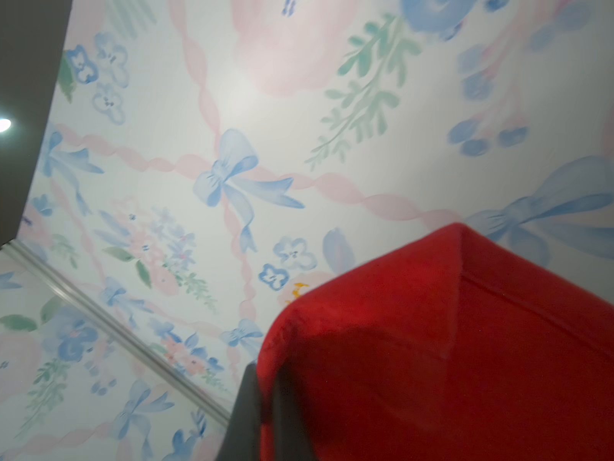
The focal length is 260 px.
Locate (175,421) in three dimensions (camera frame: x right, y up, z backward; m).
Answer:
(-0.424, -0.574, -0.777)

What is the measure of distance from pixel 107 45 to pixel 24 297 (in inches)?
27.53

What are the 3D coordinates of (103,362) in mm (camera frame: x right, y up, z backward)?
(-602, -366, -685)

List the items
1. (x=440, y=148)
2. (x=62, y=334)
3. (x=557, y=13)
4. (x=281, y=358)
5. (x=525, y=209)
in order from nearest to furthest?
(x=281, y=358)
(x=557, y=13)
(x=440, y=148)
(x=525, y=209)
(x=62, y=334)

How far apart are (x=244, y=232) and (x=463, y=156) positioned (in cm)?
31.9

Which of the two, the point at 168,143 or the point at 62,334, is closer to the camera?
the point at 168,143

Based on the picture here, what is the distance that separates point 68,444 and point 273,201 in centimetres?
78.2

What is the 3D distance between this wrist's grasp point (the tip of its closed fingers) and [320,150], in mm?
289

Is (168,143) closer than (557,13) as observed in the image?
No

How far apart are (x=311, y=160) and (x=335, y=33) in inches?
5.16

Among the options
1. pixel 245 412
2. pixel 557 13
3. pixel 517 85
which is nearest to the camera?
pixel 245 412

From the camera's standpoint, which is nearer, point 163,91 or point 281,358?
point 281,358

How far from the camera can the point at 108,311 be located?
2.307ft

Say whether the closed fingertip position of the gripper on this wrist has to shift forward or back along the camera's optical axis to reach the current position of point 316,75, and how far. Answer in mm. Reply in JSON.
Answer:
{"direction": "forward", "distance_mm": 201}

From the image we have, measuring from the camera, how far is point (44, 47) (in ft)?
1.06

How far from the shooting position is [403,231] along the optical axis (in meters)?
0.38

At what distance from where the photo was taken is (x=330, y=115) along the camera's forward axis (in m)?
0.32

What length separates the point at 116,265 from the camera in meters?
0.58

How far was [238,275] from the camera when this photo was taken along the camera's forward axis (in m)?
0.51

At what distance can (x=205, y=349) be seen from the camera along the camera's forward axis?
0.69 m

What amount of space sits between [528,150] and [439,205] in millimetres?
91

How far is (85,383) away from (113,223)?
471mm

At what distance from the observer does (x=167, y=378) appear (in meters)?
0.79

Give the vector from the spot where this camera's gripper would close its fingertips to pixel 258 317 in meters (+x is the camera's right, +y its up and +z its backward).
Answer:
(-0.097, -0.130, -0.471)

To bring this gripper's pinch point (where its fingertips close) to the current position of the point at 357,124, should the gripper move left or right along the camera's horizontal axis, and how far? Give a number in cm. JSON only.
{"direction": "right", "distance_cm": 7.1}

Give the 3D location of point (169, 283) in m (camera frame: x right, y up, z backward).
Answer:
(-0.331, -0.119, -0.576)

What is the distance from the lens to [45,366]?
580 mm
